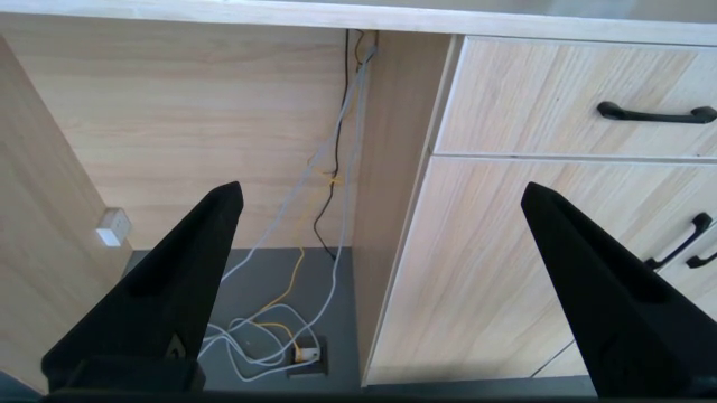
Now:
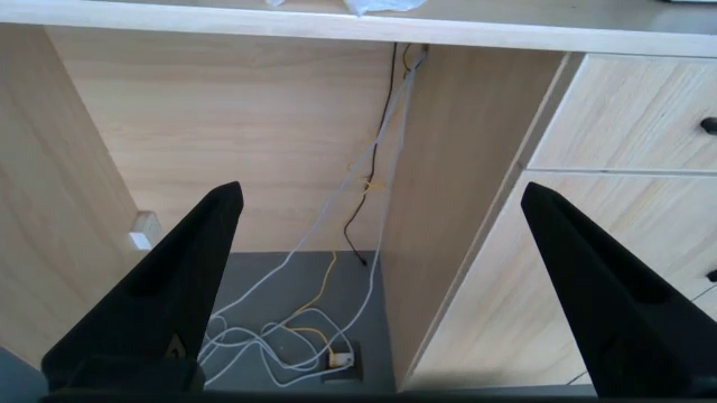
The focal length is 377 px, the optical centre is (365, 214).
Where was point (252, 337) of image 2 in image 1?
[219, 332]
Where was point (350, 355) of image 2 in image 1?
[316, 350]
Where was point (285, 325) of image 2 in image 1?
[252, 320]
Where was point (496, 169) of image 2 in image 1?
[415, 156]
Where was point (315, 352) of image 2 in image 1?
[281, 346]
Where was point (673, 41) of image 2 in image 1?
[548, 24]
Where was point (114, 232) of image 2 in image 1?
[79, 229]
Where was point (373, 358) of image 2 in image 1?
[339, 353]
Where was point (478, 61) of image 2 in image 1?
[405, 50]
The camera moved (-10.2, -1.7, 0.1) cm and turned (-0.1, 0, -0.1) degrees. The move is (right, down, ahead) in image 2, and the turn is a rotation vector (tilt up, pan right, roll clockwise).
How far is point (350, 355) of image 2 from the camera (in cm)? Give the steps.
Match in image 1: (316, 350)
Lens distortion: small
Without the rotation = (316, 350) rotated by (0.1, 0, 0.1) degrees = (316, 349)
Disparity in x = 316 - 350 = -34 px
Pixels from centre = 316 - 365 = -49 px
Depth = (focal length * move right - pixels from centre * move ahead) / disparity = (377 * (-10.2) - (-49) * 0.1) / (-34) = (-3845.4 - (-4.9)) / (-34) = -3840.5 / (-34) = 113.0 cm
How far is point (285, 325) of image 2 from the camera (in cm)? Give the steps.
Match in image 1: (252, 320)
Lens distortion: small
Without the rotation = (252, 320) rotated by (0.1, 0, 0.1) degrees = (252, 319)
Disparity in x = 252 - 285 = -33 px
Pixels from centre = 252 - 365 = -113 px
Depth = (focal length * move right - pixels from centre * move ahead) / disparity = (377 * (-10.2) - (-113) * 0.1) / (-33) = (-3845.4 - (-11.3)) / (-33) = -3834.1 / (-33) = 116.2 cm
